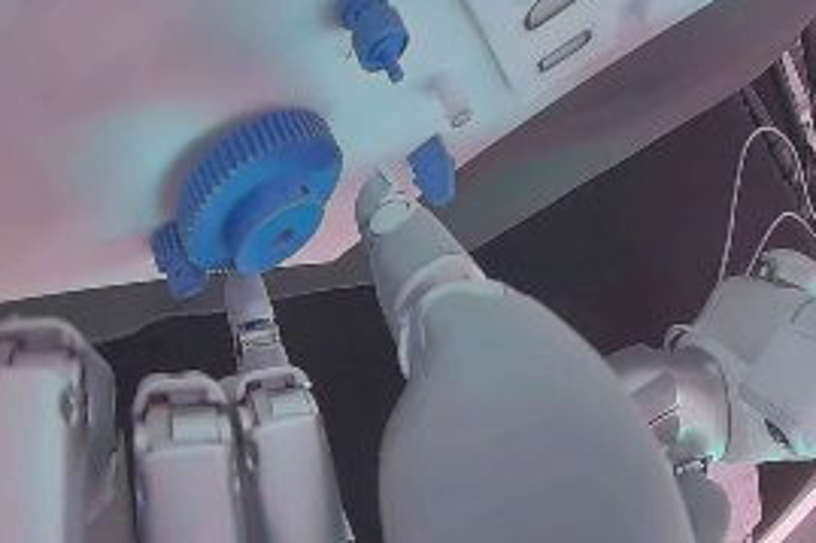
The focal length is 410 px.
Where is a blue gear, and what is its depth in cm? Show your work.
Location: (259, 195)
Opposite edges: (192, 262), (325, 129)
Size in pixels = sqrt((325 - 192)**2 + (262 - 129)**2) = 188 px
Actual size ~ 5.9 cm
Depth = focal length * actual size / size in pixels = 410 * 5.9 / 188 = 12.9 cm
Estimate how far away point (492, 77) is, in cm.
16.0
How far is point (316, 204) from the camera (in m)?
0.139
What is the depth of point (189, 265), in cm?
14.6
